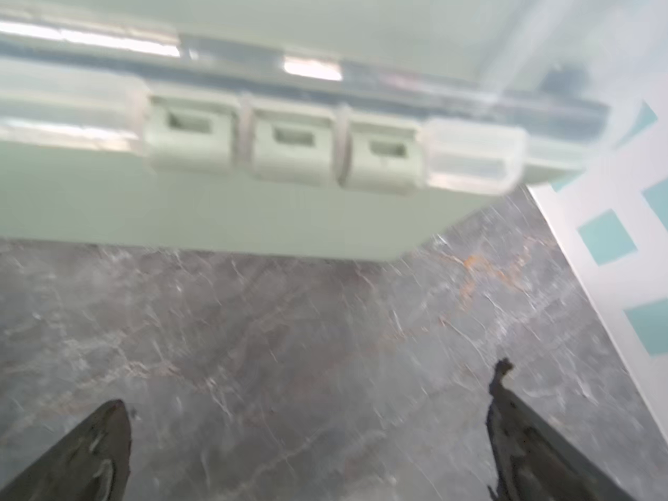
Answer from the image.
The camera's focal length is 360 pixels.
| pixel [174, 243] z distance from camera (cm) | 15.8 |
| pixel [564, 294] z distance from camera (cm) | 23.2 |
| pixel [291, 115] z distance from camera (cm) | 7.1 |
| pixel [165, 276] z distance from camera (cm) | 16.2 |
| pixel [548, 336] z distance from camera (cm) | 21.5 |
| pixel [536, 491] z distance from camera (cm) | 8.1 |
